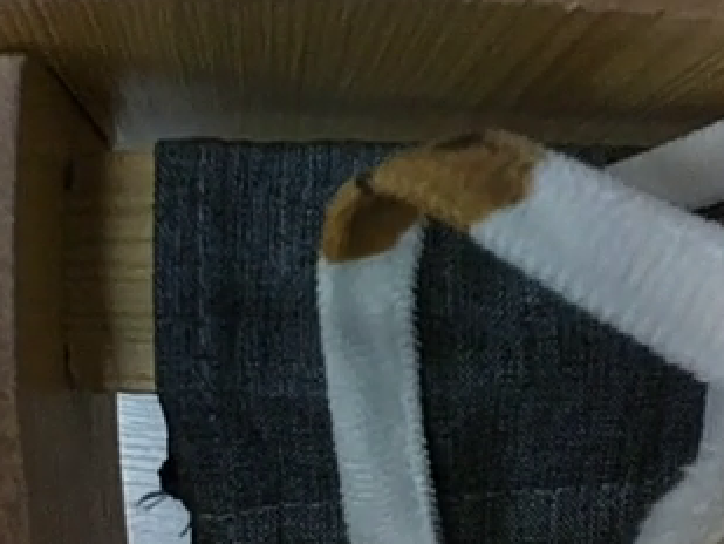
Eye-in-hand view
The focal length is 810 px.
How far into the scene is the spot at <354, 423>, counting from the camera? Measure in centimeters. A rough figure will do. 9 centimeters
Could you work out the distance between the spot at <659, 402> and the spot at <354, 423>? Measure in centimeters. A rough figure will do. 4 centimeters
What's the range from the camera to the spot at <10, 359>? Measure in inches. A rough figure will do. 3 inches
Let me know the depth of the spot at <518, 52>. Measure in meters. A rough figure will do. 0.09 meters
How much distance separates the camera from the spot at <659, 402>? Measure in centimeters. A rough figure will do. 10 centimeters
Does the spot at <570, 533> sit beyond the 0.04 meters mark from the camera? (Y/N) Y
